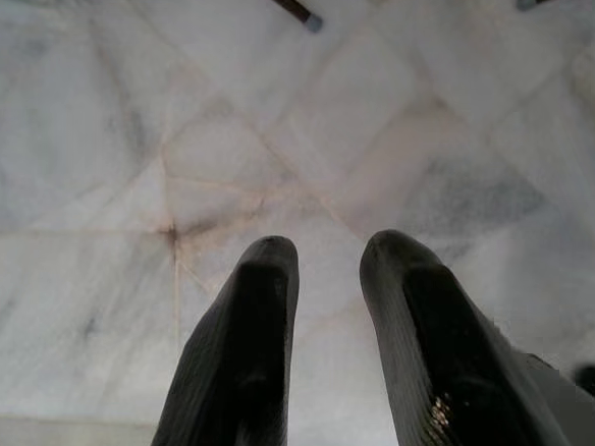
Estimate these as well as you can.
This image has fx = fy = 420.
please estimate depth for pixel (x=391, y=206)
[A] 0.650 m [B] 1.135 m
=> A
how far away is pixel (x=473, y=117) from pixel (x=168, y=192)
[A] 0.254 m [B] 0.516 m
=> B
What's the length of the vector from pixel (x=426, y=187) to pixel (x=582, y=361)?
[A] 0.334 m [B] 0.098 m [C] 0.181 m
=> A
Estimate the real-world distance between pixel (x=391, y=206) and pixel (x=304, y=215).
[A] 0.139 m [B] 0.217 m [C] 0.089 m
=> A
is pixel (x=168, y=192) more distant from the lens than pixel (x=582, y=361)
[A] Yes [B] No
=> A
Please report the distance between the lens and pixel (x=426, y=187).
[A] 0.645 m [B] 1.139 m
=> A
